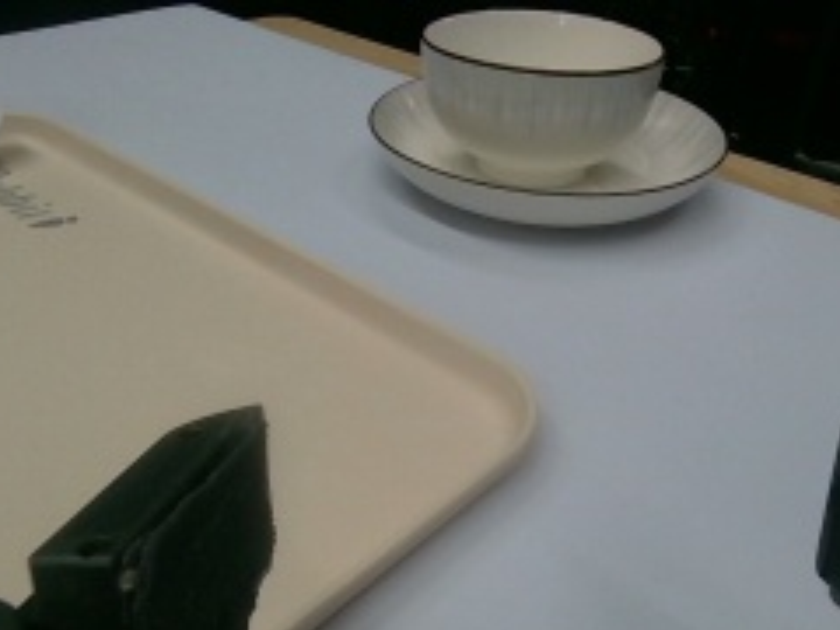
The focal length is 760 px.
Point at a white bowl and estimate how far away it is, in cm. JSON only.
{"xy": [540, 78], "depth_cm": 31.5}
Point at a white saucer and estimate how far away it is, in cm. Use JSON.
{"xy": [624, 197], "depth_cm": 32.7}
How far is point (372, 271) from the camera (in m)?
0.327
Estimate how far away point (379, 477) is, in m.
0.231
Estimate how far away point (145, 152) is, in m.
0.414
